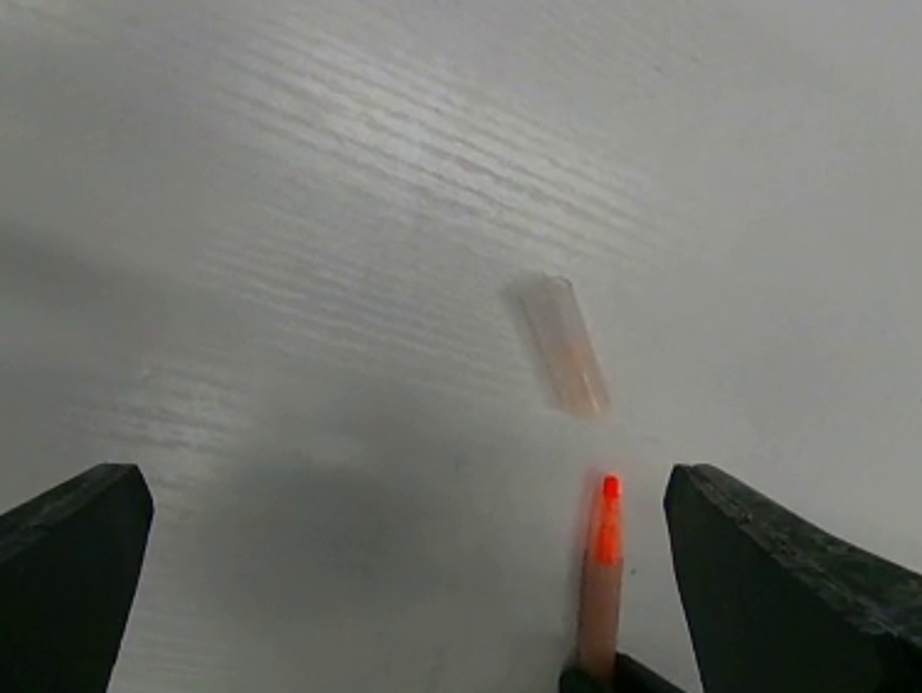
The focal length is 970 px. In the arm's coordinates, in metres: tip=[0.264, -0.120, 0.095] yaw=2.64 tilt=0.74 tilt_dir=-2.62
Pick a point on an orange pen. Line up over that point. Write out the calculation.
Orange pen: at (597, 573)
Going straight down, the gripper lands at: (255, 356)
Offset right in the image ≈ 0.101 m
Offset up in the image ≈ -0.080 m
Image right, in the arm's axes = (cos(yaw), sin(yaw)) = (cos(2.64), sin(2.64)) = (-0.877, 0.481)
Image up, in the arm's axes = (-sin(yaw), cos(yaw)) = (-0.481, -0.877)
Move = offset right × image right + offset up × image up = 0.101 × (-0.877, 0.481) + (-0.080) × (-0.481, -0.877) = (-0.050, 0.119) m
New position = tip + move = (0.264, -0.120) + (-0.050, 0.119) = (0.214, -0.001) m
Distance to move = √((-0.050)² + 0.119²) = 0.129 m
Lined up to begin with (within 0.02 m)? 0.129 ≥ 0.02, so no
